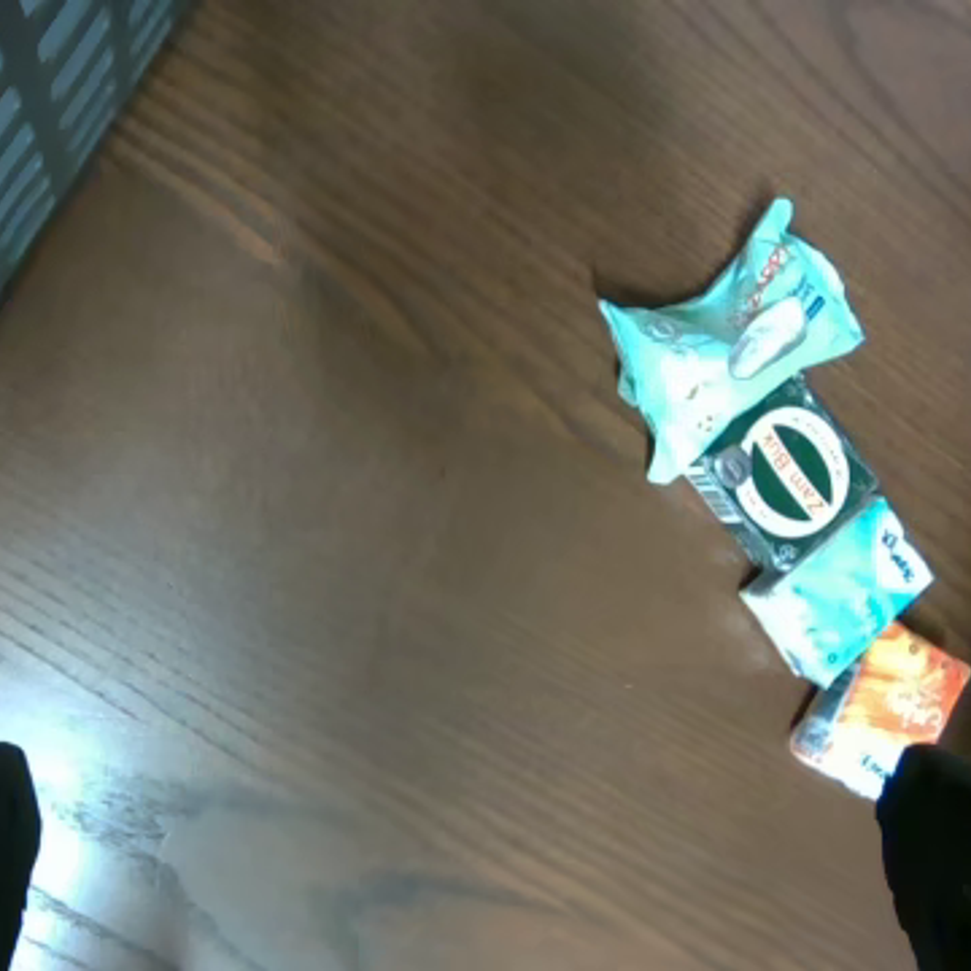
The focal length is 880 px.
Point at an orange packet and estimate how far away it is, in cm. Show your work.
Position in the image: (886, 705)
Opposite edges: (821, 770), (944, 652)
Size in the image = √((944 - 821)² + (770 - 652)²) = 170 px
Real size ≈ 7.6 cm
Depth = focal length × real size / size in the image = 880 × 7.6 / 170 = 39.3 cm
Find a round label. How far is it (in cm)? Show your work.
Position in the image: (797, 486)
Opposite edges: (792, 408), (792, 538)
Size in the image = 538 - 408 = 130 px
Real size ≈ 5.6 cm
Depth = focal length × real size / size in the image = 880 × 5.6 / 130 = 37.9 cm
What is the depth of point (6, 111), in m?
0.226
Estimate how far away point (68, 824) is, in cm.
33.0
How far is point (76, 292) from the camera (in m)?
0.330
